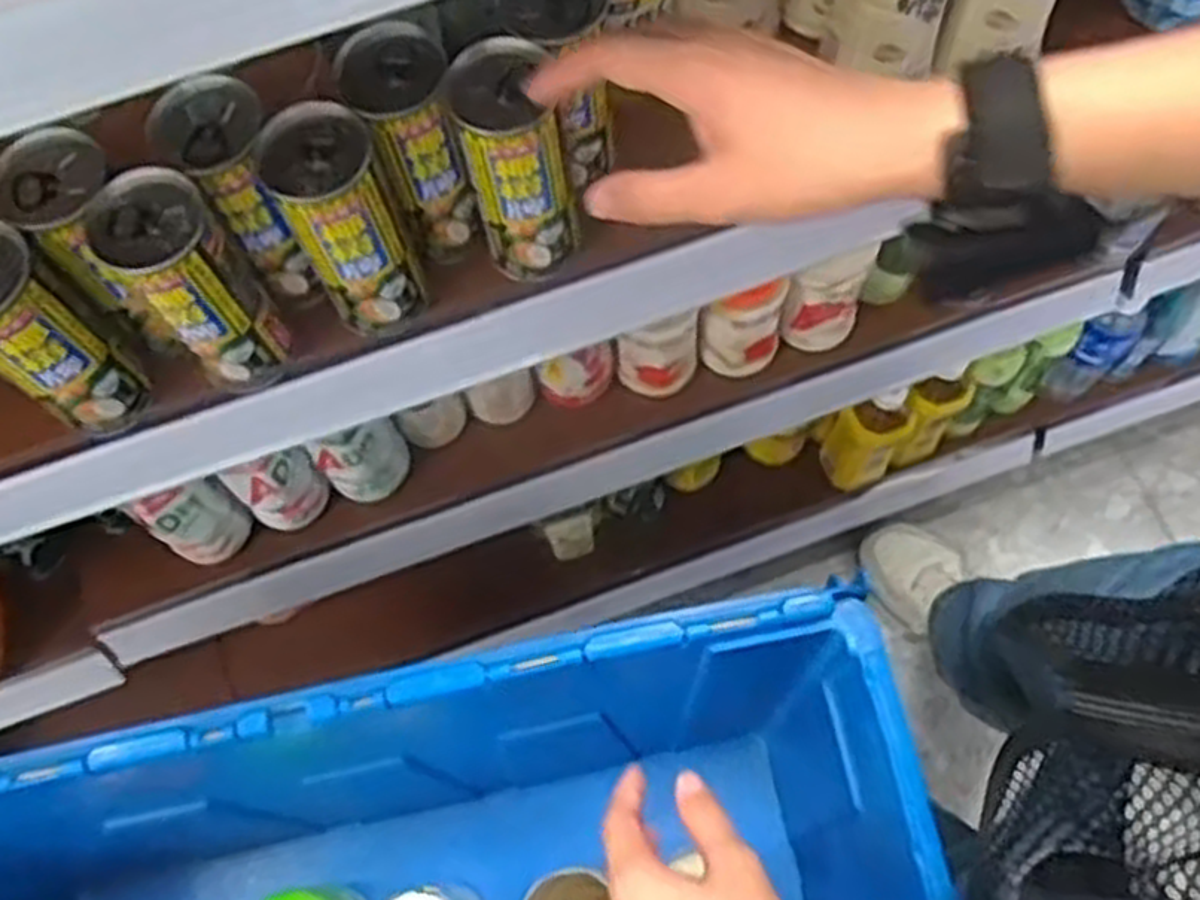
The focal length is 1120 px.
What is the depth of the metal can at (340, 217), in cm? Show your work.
Edge pixels: (278, 112), (404, 326)
True size ≈ 12.6 cm
Size in the image = √((404 - 278)² + (326 - 112)²) = 248 px
Distance from the camera = focal length × true size / size in the image = 1120 × 12.6 / 248 = 56.9 cm
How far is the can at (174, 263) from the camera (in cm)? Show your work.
Edge pixels: (110, 180), (260, 385)
True size ≈ 12.7 cm
Size in the image = √((260 - 110)² + (385 - 180)²) = 254 px
Distance from the camera = focal length × true size / size in the image = 1120 × 12.7 / 254 = 56.0 cm
